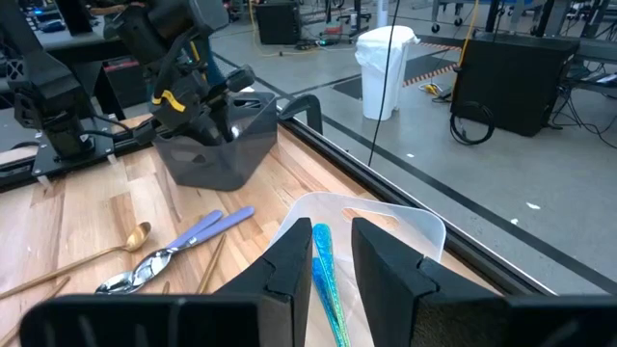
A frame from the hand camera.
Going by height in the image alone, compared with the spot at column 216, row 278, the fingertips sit higher.
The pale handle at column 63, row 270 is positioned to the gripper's left.
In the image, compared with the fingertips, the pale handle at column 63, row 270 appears lower.
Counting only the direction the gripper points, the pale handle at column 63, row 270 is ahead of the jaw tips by 20.5 cm.
